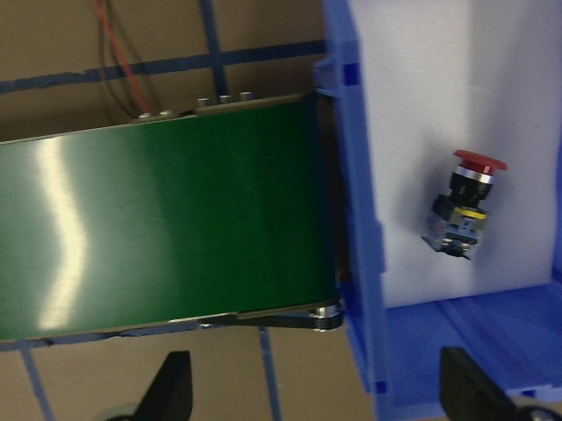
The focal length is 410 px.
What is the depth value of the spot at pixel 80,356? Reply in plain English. About 16.0 inches from the camera.
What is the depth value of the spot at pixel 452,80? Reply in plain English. About 12.1 inches from the camera.
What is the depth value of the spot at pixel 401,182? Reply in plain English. About 13.0 inches from the camera.
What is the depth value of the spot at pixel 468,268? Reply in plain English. About 14.0 inches from the camera.
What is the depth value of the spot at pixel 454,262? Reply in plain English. About 13.9 inches from the camera.
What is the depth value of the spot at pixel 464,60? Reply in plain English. About 12.0 inches from the camera.
